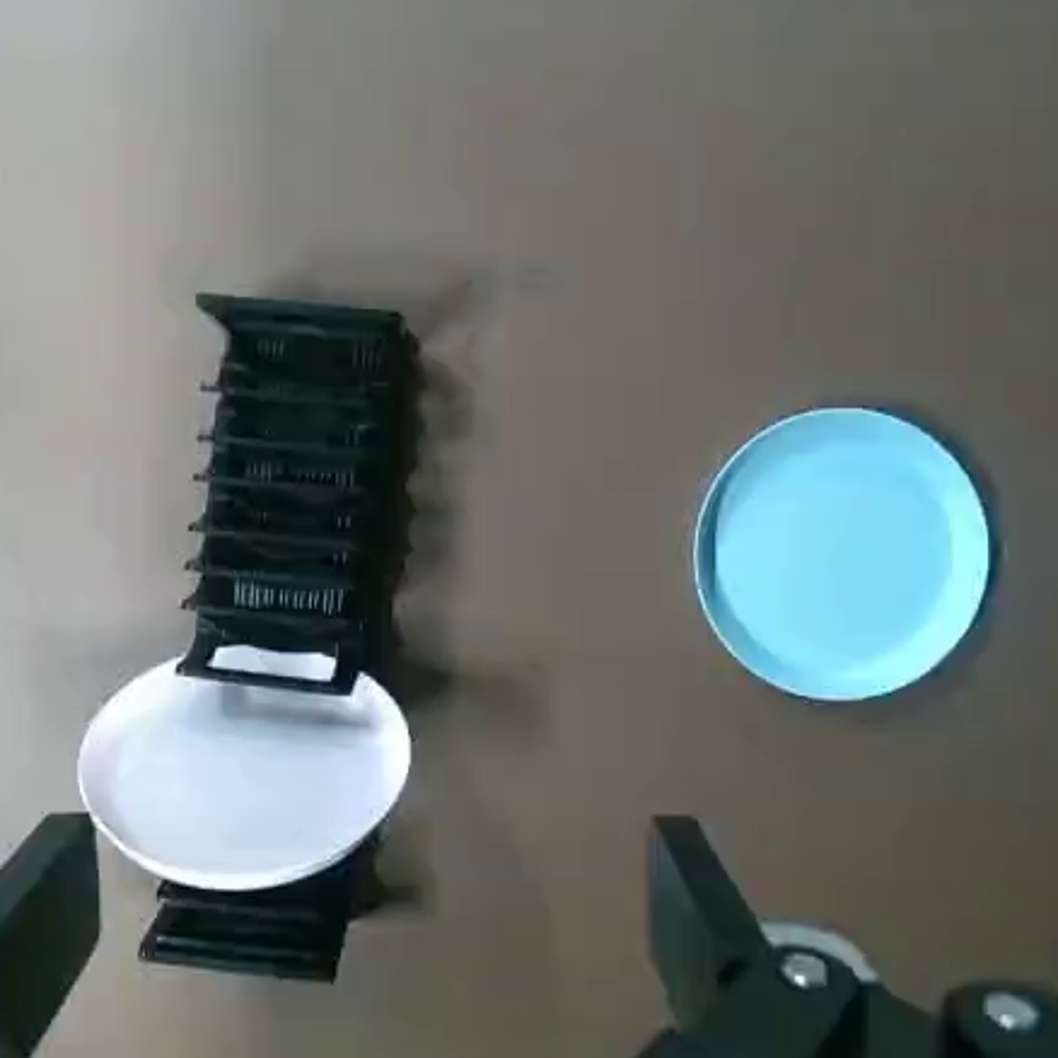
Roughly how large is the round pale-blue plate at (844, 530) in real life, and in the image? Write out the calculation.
Physical size: about 18.4 cm
Edges: (694, 554), (989, 554)
Apparent size = 989 - 694 = 295 px
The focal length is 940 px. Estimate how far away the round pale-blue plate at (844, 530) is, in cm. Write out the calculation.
Depth = focal length * physical size / apparent size = 940 * 18.4 / 295 = 58.6 cm
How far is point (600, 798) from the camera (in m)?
0.620
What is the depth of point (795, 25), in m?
0.601
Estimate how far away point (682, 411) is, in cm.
61.1
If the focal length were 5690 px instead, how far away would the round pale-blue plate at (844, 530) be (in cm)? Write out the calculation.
Depth = focal length * physical size / apparent size = 5690 * 18.4 / 295 = 354.9 cm
